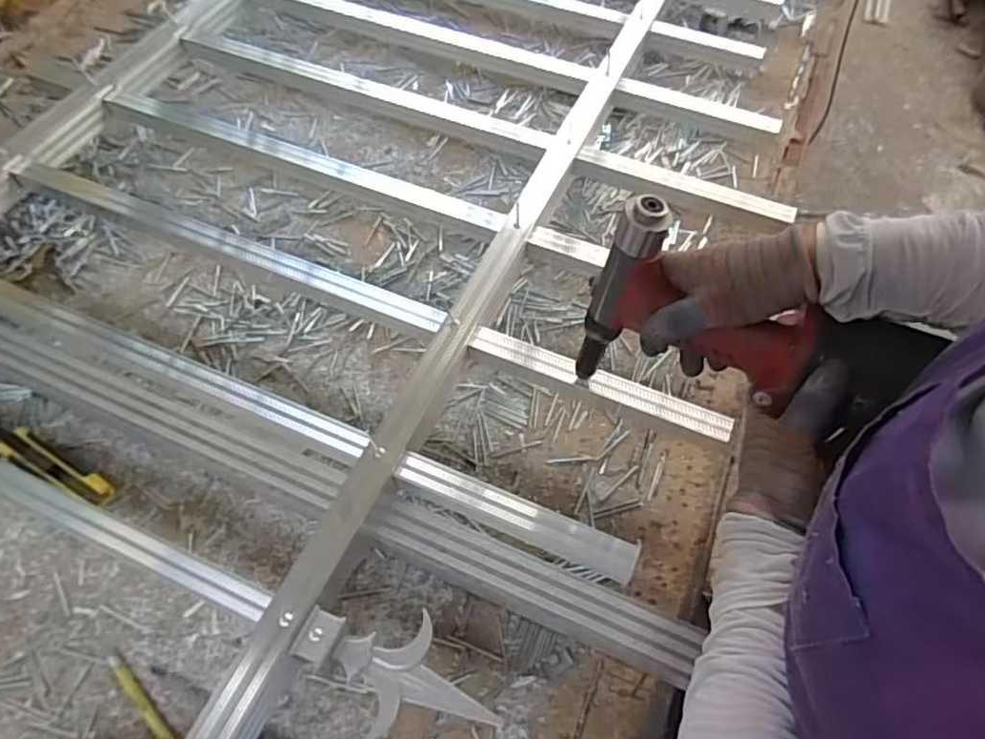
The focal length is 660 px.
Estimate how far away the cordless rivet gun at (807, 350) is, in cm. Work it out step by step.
Endpoints: (595, 277), (881, 412)
Physical size ≈ 22.3 cm
Size in pixels = sqrt((881 - 595)^2 + (412 - 277)^2) = 316 px
Depth = focal length * physical size / size in pixels = 660 * 22.3 / 316 = 46.6 cm
